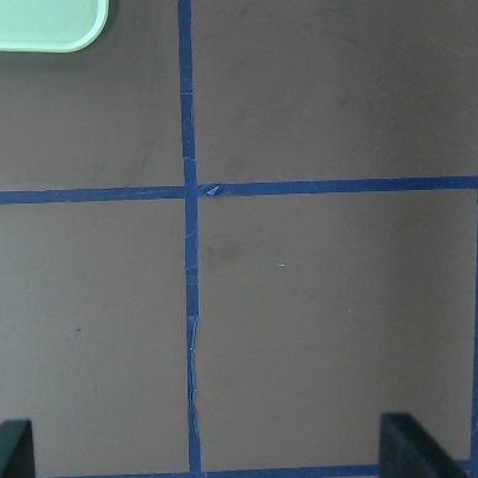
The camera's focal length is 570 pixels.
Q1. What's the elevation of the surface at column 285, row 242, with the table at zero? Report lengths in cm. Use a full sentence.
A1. Relative to the table, the height of the surface at column 285, row 242 is 0.0 centimeters.

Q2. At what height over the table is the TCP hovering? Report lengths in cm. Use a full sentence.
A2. To bring its tips level with the table, the hand must descend 29.9 centimeters.

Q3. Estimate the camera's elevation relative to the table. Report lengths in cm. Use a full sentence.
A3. The camera is 45.2 centimeters above the table.

